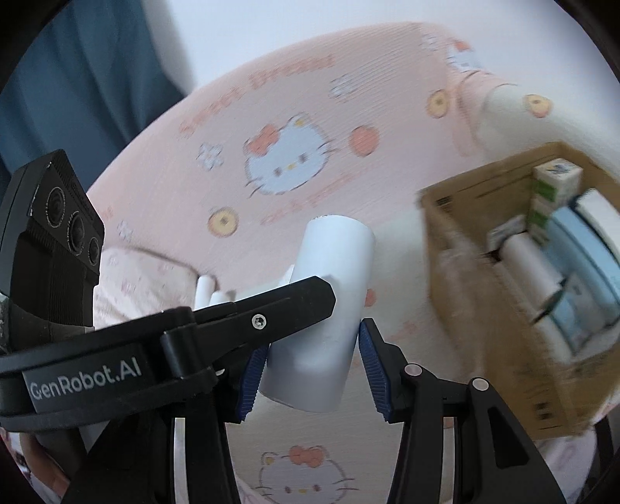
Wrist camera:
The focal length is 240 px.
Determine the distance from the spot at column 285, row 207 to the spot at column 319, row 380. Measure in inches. Looks like 16.7in.
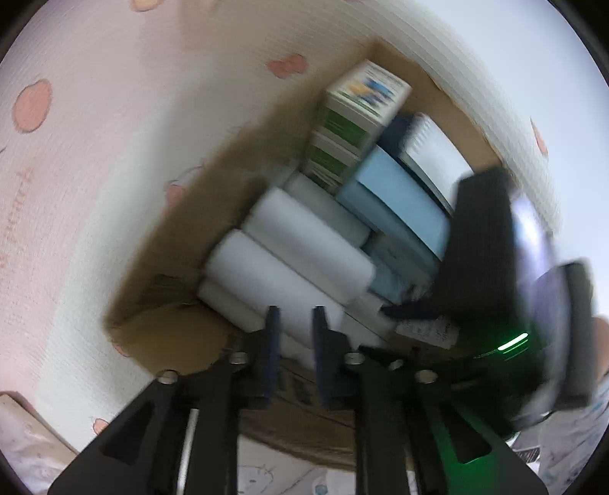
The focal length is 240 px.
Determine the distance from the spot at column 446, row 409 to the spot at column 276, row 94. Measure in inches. Looks like 13.9in.
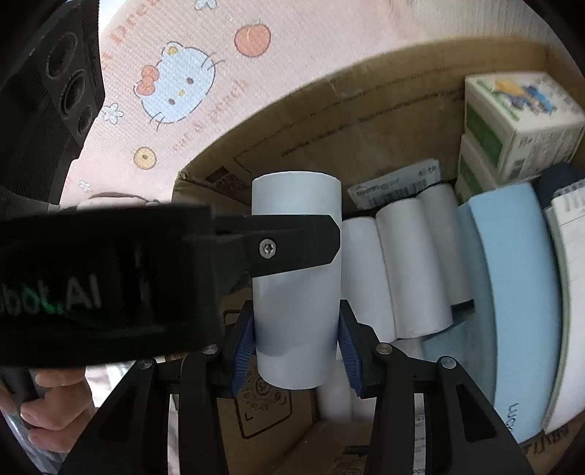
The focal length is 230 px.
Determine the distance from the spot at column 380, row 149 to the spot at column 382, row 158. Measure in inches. Looks like 0.3in.
